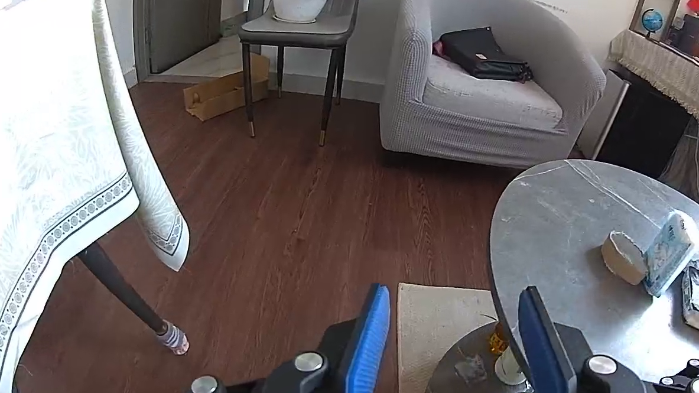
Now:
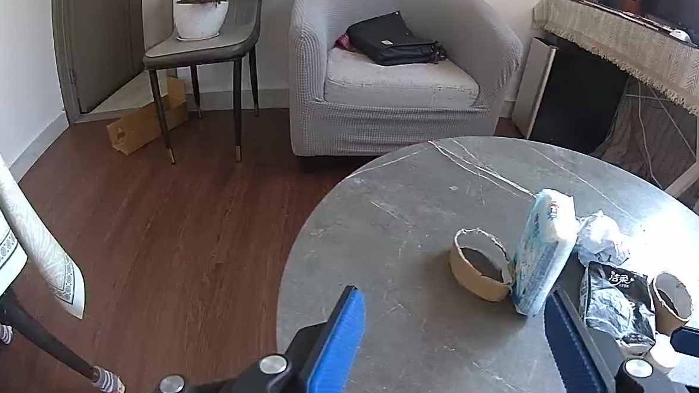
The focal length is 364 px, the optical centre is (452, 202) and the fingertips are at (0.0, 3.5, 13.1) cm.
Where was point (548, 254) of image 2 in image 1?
[682, 252]
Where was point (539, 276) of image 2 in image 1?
[672, 267]
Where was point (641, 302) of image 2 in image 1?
out of view
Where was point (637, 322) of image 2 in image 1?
out of view
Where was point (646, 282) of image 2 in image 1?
out of view
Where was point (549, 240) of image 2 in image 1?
[685, 243]
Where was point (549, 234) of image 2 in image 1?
[684, 239]
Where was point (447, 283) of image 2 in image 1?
[602, 268]
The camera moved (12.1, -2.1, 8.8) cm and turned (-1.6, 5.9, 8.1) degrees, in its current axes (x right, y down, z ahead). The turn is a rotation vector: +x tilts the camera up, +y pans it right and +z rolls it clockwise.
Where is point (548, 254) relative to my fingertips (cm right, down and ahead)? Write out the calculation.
Match in image 1: (682, 252)
Lens distortion: too large to triangulate
Depth: about 20.4 cm
Right of the camera: about 5.6 cm
Down from the camera: about 3.0 cm
From the fingertips = (right, down, depth) - fingertips = (5.6, 3.0, 20.4) - (0.0, 3.5, 13.1) = (5.6, -0.5, 7.3) cm
Between the fingers? no
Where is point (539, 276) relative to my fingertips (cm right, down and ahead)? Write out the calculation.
Match in image 1: (672, 267)
Lens distortion: too large to triangulate
Depth: about 21.4 cm
Right of the camera: about 5.3 cm
Down from the camera: about 4.6 cm
From the fingertips = (right, down, depth) - fingertips = (5.3, 4.6, 21.4) - (0.0, 3.5, 13.1) = (5.3, 1.1, 8.3) cm
Between the fingers? no
